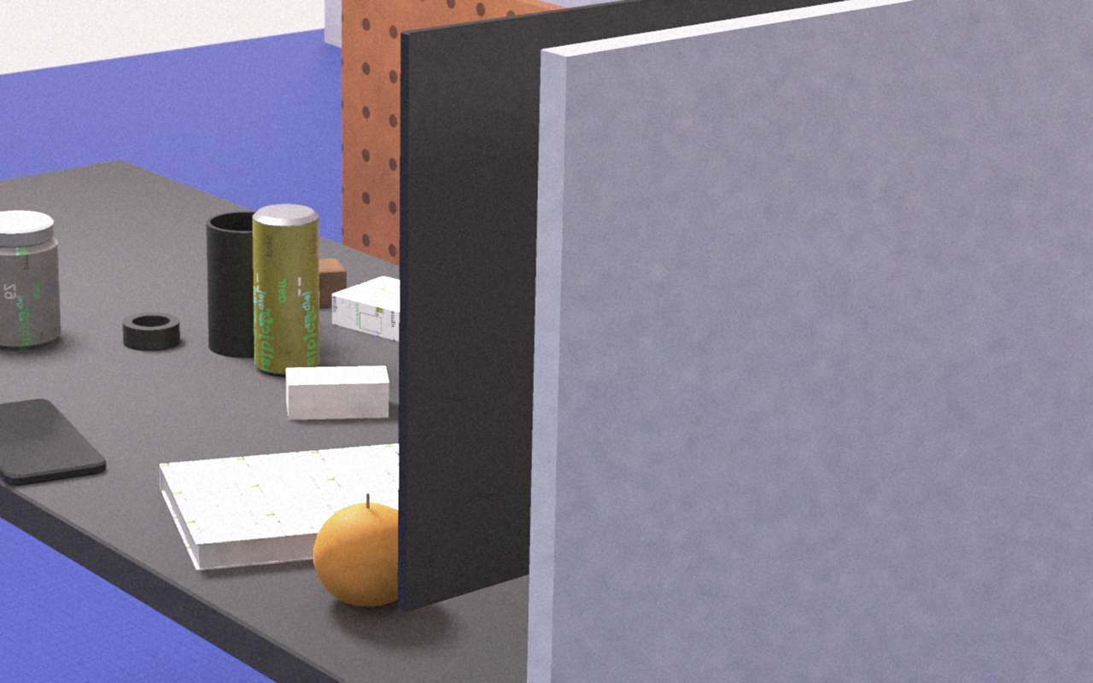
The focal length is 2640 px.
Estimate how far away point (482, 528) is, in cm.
155.9
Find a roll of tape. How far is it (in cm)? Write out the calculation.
Pixel: (151, 331)
Edges: (123, 332), (179, 332)
Apparent size = 179 - 123 = 56 px
Real size ~ 4.7 cm
Depth = focal length * real size / apparent size = 2640 * 4.7 / 56 = 221.6 cm
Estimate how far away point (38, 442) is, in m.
1.98
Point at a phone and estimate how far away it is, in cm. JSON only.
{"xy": [43, 445], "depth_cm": 197.5}
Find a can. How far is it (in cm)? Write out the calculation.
Pixel: (286, 288)
Edges: (254, 290), (318, 290)
Apparent size = 318 - 254 = 64 px
Real size ~ 5.2 cm
Depth = focal length * real size / apparent size = 2640 * 5.2 / 64 = 214.5 cm
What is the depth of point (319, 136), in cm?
634.2
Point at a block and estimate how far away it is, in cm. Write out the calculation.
Pixel: (337, 393)
Edges: (287, 394), (388, 392)
Apparent size = sqrt((388 - 287)**2 + (394 - 392)**2) = 101 px
Real size ~ 7.8 cm
Depth = focal length * real size / apparent size = 2640 * 7.8 / 101 = 203.9 cm
